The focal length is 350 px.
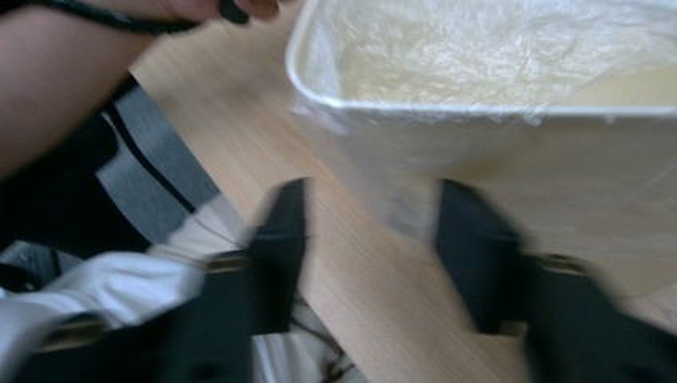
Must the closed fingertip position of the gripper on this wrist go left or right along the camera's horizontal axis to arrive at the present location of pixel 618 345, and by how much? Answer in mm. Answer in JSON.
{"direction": "right", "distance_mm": 33}

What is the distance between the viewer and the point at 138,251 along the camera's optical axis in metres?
0.486

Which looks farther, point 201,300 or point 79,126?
point 79,126

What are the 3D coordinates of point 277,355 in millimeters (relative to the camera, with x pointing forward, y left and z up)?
(252, 44, -120)

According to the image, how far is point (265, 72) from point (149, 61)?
18.6 cm

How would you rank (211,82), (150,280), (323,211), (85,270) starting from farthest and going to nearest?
(211,82)
(85,270)
(150,280)
(323,211)

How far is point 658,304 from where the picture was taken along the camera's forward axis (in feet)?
0.535

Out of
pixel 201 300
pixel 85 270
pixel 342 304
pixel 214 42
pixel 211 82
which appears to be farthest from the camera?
pixel 214 42

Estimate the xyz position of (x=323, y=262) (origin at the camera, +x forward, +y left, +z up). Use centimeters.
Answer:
(22.4, 0.9, -4.6)

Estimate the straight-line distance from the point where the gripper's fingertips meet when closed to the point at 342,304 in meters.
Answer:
0.113

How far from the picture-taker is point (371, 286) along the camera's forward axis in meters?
0.208

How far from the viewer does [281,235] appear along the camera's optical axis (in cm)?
7.9

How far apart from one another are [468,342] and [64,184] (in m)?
0.401

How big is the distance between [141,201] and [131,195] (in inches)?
2.54

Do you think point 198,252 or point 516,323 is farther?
point 198,252

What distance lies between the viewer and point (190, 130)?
33.2 cm

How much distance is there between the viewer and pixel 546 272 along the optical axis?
2.60 inches

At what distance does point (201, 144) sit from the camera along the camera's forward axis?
317mm

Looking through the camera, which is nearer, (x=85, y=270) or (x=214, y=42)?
(x=85, y=270)

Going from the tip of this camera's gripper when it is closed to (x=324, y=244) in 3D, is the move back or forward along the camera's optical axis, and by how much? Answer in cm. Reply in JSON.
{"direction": "forward", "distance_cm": 11.7}

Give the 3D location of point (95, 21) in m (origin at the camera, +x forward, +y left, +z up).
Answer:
(0.277, 0.196, 0.137)

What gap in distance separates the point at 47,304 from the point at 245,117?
0.207 meters

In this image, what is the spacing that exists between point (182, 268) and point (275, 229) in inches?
9.15

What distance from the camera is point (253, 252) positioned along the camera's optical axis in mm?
76

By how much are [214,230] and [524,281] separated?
0.303 metres

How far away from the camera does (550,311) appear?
5.6 centimetres

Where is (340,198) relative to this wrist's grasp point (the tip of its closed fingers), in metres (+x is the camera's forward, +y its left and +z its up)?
(0.131, 0.007, 0.001)
